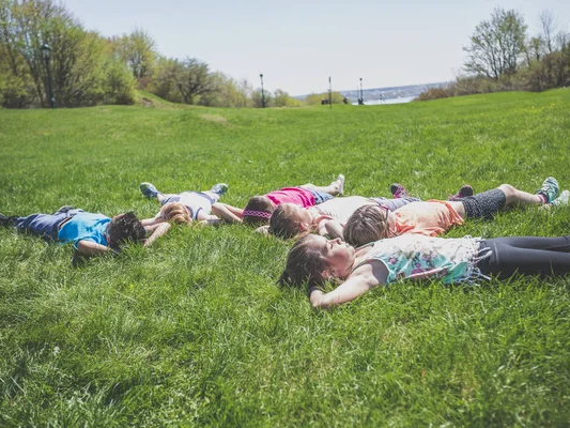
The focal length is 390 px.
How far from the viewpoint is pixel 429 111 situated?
26933 mm

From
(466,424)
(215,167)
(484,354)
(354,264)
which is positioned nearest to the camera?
(466,424)

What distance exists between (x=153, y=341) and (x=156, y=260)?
1626 millimetres

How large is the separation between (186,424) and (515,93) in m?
48.0

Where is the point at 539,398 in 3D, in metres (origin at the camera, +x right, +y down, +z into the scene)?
(1.23, 0.89, 1.85)

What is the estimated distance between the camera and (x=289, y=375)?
93.2 inches

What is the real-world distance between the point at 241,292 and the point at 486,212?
2970mm

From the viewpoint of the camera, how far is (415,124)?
13744 mm

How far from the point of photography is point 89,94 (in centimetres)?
5066

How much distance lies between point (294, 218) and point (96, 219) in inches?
109

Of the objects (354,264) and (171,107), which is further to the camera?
(171,107)

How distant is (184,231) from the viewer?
16.4 ft

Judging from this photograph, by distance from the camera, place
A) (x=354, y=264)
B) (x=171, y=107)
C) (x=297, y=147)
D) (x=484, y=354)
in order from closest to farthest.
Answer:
(x=484, y=354)
(x=354, y=264)
(x=297, y=147)
(x=171, y=107)

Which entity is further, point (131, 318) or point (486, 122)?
point (486, 122)

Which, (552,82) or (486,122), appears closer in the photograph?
(486,122)

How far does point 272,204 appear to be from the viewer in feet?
18.2

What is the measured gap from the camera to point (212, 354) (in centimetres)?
256

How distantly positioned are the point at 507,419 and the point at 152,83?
72658 mm

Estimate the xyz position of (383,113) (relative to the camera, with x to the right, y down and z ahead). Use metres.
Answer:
(8.06, -8.19, 31.53)

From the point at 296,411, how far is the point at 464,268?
5.77ft

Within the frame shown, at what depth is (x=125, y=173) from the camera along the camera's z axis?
9.97 m

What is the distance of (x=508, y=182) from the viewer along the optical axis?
5.87m

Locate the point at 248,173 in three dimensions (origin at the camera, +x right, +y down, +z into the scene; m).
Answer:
(-0.89, -0.98, 9.51)
